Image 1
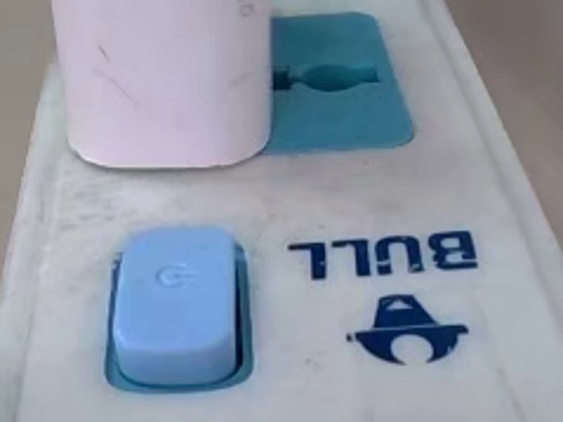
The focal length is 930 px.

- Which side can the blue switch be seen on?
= left
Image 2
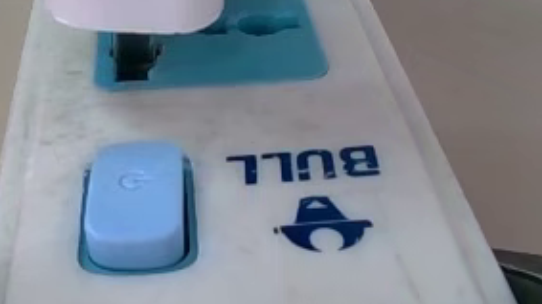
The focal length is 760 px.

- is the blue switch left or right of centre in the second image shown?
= left
